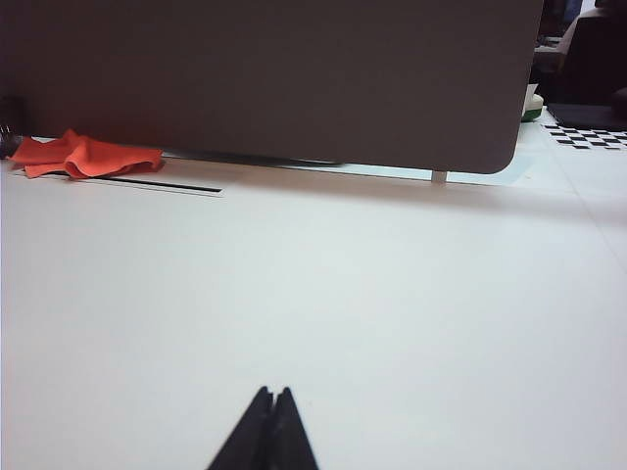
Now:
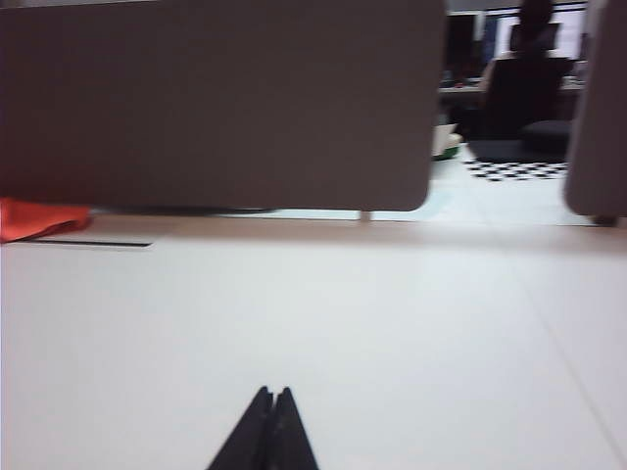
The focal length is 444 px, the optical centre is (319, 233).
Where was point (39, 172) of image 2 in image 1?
[115, 112]
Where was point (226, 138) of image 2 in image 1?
[302, 86]
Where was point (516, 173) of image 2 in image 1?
[606, 142]
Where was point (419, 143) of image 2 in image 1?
[511, 100]
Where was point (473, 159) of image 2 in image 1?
[556, 123]
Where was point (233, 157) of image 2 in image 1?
[307, 106]
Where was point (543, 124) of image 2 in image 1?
out of view
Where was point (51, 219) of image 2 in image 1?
[126, 159]
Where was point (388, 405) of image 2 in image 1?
[473, 373]
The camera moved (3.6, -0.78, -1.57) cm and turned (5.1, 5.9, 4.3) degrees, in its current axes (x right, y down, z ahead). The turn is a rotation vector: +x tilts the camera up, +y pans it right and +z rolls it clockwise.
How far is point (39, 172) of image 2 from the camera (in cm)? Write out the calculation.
Same point in image 1: (115, 112)
Lens distortion: small
Corrected for the turn = (115, 112) rotated by (-5.1, -5.9, -4.3) degrees = (54, 166)
Parallax in x = 54 - 39 = 15 px
Pixels from centre = 54 - 319 = -265 px
Depth = (focal length * move right - pixels from centre * move ahead) / parallax = (444 * 3.6 - (-265) * (-1.57)) / 15 = (1598.4 - 416.05) / 15 = 1182.35 / 15 = 78.8 cm
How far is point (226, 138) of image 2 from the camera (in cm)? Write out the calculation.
Same point in image 1: (302, 86)
Lens distortion: small
Corrected for the turn = (302, 86) rotated by (-5.1, -5.9, -4.3) degrees = (247, 131)
Parallax in x = 247 - 226 = 21 px
Pixels from centre = 247 - 319 = -72 px
Depth = (focal length * move right - pixels from centre * move ahead) / parallax = (444 * 3.6 - (-72) * (-1.57)) / 21 = (1598.4 - 113.04) / 21 = 1485.36 / 21 = 70.7 cm
